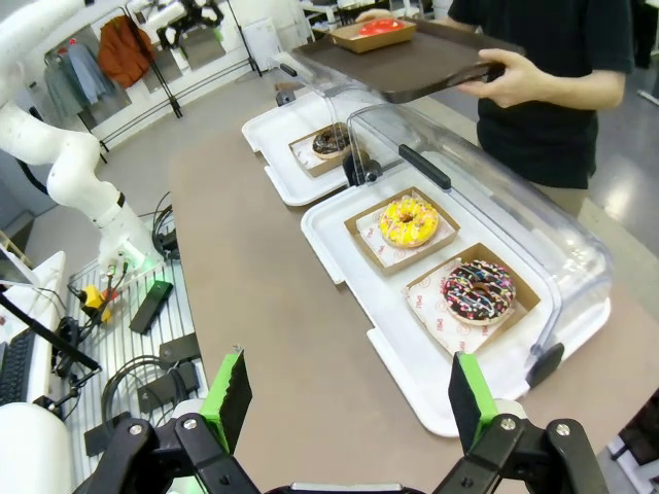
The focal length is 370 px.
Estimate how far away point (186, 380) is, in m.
0.686
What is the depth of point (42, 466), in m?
0.261
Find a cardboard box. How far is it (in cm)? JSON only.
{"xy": [381, 40], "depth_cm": 58.3}
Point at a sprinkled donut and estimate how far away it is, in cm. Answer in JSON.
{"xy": [479, 288], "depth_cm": 45.3}
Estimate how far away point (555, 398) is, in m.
0.374
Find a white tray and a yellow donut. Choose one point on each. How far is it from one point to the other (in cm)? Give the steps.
White tray: pixel (417, 362), depth ≈ 45.2 cm
Yellow donut: pixel (408, 221), depth ≈ 58.2 cm
Difference in the image plane ≈ 18.9 cm
Depth difference = 58.2 - 45.2 = 13.0 cm
Total distance = √(difference in the image plane² + depth difference²) = √(18.9² + 13.0²) = 22.9 cm
